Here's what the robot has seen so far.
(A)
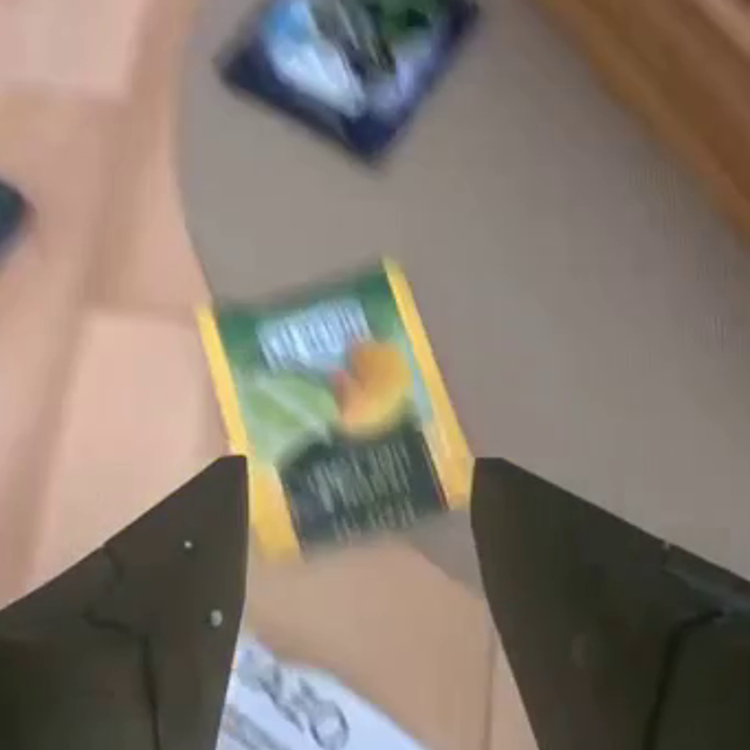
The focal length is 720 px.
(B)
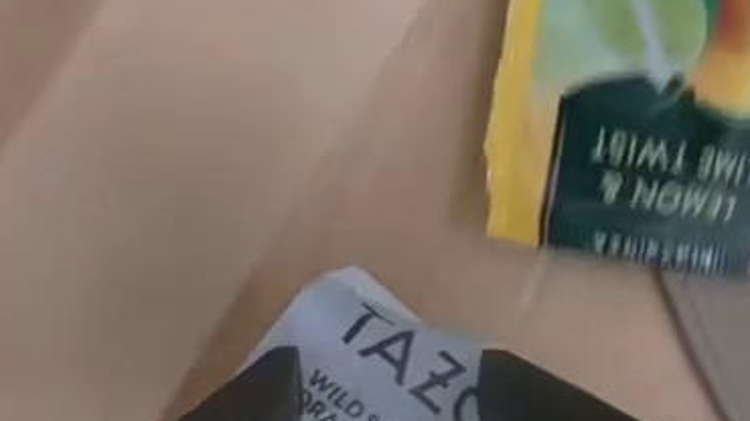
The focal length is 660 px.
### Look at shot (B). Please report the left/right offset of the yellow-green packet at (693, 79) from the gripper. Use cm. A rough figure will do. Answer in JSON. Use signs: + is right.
{"right_cm": 4}

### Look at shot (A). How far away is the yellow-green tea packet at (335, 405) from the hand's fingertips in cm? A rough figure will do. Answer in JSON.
{"answer_cm": 10}

